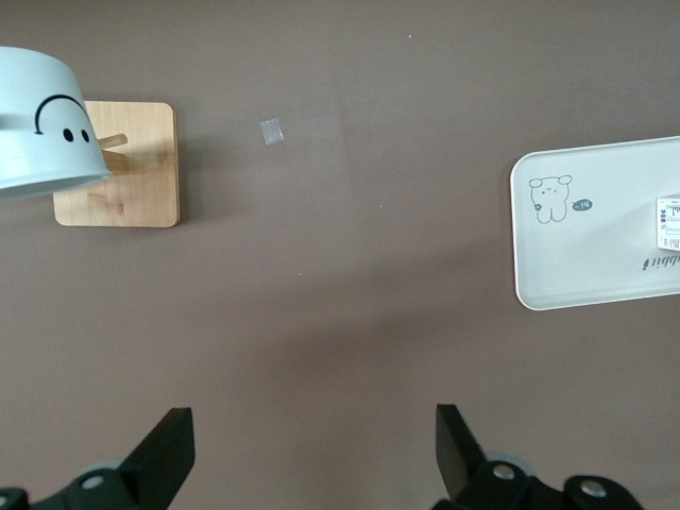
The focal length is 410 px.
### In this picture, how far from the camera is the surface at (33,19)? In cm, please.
51.7

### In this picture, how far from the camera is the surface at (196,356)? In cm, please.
59.0

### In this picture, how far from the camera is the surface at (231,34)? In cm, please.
52.4

